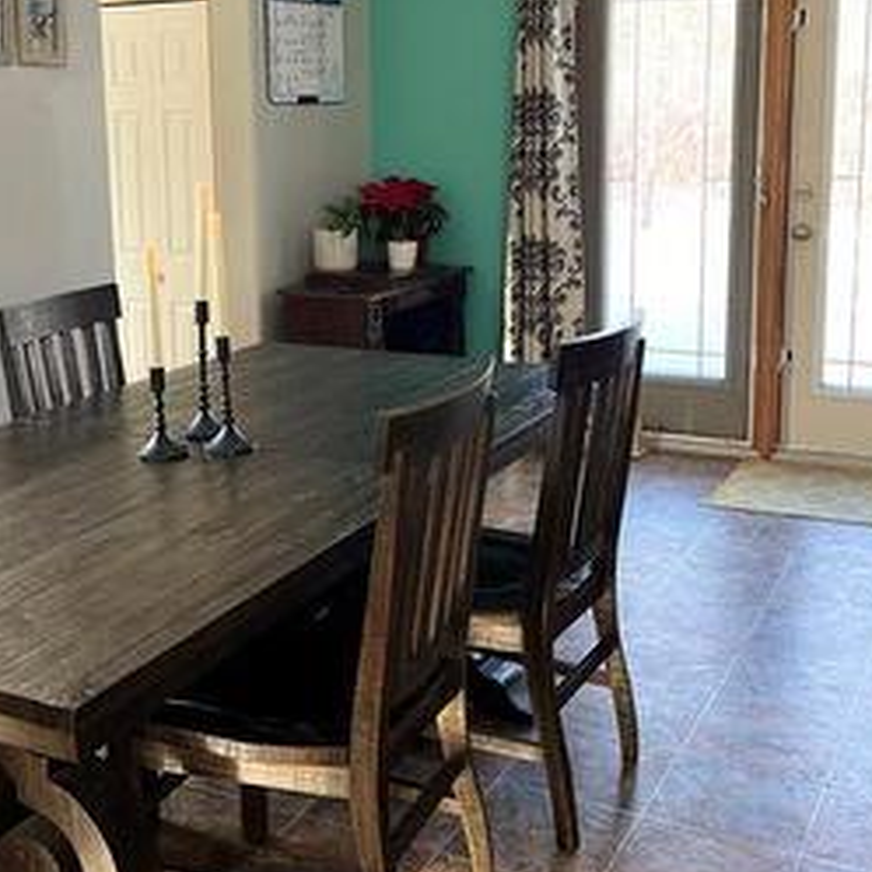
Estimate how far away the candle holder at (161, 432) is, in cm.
242.5
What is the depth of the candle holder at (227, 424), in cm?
245.0
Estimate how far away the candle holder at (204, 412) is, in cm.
253.1
